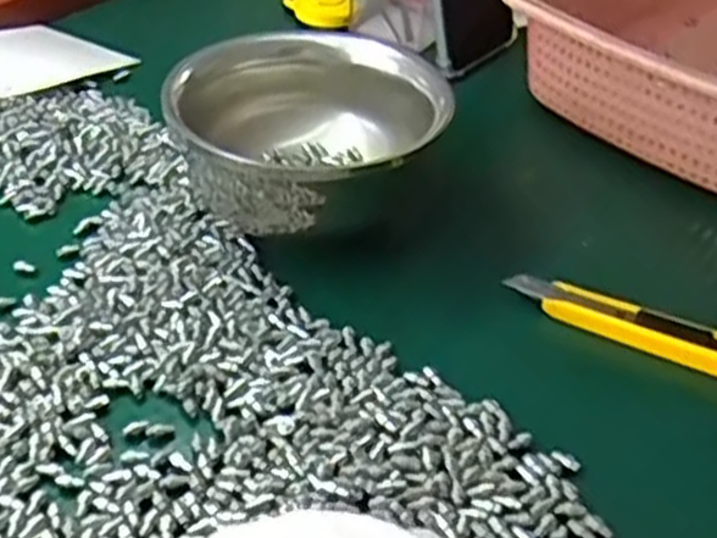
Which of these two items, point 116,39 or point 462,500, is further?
point 116,39

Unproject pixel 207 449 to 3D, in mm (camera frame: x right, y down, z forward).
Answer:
(-53, 63, 324)

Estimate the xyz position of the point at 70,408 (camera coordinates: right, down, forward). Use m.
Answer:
(-0.105, 0.051, 0.333)

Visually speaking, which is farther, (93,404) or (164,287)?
(164,287)

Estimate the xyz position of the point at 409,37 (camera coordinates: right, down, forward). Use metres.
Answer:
(0.033, -0.151, 0.596)

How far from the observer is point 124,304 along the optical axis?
1.231ft

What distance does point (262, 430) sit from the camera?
13.04 inches

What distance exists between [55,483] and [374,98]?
8.98 inches

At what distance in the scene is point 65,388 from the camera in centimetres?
33.8

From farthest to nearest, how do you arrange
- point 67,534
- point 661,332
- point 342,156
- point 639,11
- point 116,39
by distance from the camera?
1. point 116,39
2. point 639,11
3. point 342,156
4. point 661,332
5. point 67,534

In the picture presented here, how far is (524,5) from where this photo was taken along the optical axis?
0.479 m

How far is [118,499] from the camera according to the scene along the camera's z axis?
0.305m

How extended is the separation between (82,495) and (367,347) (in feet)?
0.404

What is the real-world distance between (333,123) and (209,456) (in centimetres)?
18.9

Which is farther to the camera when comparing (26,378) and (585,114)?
(585,114)

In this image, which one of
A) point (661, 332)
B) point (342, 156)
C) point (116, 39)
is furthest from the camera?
point (116, 39)

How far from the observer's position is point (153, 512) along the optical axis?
302 mm

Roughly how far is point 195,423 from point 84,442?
40 mm

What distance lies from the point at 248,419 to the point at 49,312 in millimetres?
101

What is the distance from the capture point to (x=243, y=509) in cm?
30.3

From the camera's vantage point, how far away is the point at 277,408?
339 millimetres

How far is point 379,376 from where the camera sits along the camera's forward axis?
357 millimetres

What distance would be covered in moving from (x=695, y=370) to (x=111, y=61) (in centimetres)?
37.0
